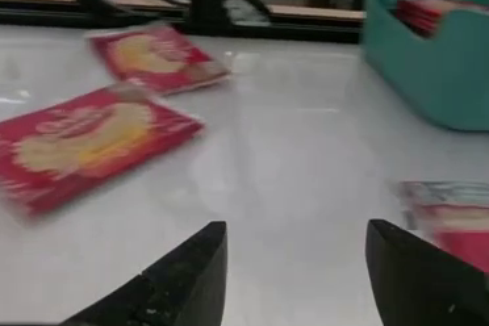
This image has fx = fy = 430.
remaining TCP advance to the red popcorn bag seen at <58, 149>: 19.8 centimeters
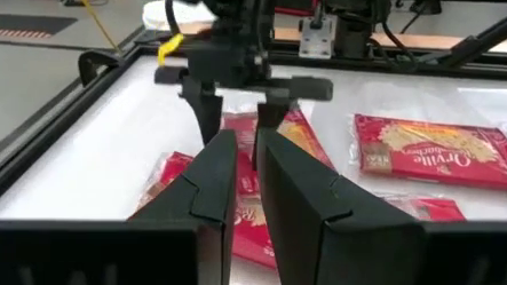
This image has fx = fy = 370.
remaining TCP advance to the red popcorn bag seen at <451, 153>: 24.0 centimeters
